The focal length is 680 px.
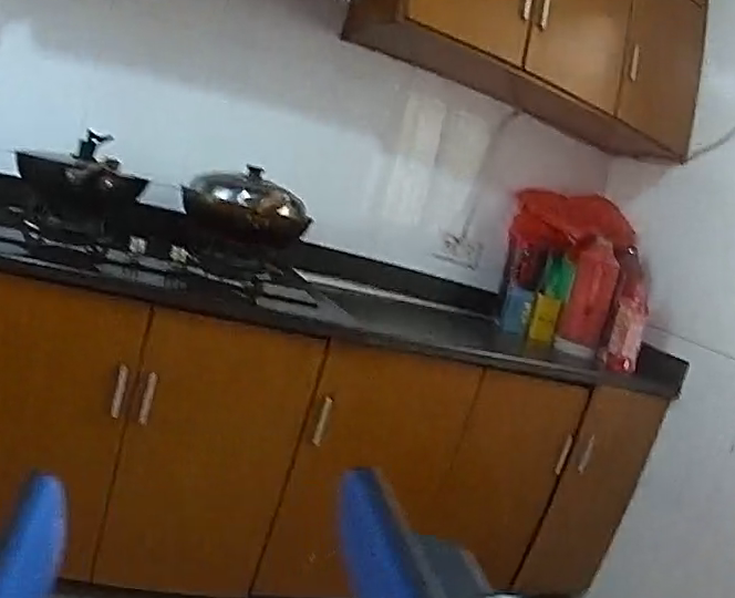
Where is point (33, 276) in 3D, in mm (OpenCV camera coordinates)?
(-600, -45, 1128)

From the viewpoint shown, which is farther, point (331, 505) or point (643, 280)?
point (643, 280)

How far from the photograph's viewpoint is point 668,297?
6.659 ft

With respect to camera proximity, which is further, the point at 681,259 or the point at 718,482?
the point at 681,259

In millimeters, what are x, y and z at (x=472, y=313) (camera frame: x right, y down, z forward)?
(332, 45, 2136)

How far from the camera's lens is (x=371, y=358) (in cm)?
145.3

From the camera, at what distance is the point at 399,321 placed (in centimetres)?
165.2

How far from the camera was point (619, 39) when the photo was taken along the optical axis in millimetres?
1825

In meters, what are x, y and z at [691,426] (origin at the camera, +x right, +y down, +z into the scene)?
(0.981, 0.358, 1.838)

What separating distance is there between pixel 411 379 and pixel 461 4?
920mm

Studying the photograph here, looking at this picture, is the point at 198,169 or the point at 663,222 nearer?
the point at 198,169

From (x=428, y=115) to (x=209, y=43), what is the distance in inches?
27.12

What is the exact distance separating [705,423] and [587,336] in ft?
1.477

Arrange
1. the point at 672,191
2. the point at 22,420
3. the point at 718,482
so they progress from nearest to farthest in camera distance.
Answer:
the point at 22,420 → the point at 718,482 → the point at 672,191

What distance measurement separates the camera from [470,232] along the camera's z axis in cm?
215.2

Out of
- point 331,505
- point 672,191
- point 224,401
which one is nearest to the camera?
point 224,401

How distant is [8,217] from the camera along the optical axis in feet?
4.523

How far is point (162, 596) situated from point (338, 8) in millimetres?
1633

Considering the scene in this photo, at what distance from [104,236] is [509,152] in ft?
4.389

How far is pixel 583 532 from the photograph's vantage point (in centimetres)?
189.0

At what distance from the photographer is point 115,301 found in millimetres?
1203

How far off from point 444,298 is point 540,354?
0.450 meters

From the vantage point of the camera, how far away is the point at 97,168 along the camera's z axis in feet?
4.089
